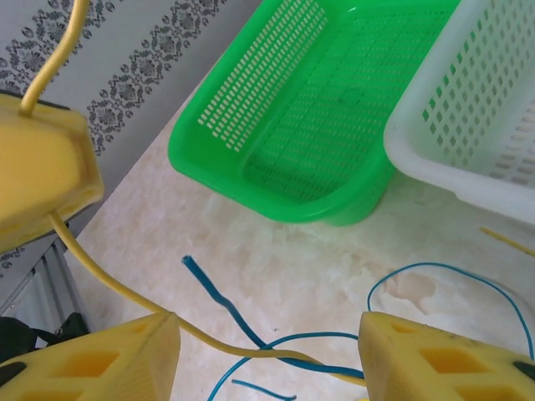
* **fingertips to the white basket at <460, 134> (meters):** 0.23
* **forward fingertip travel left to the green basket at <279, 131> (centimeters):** 36
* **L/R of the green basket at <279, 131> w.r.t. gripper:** right
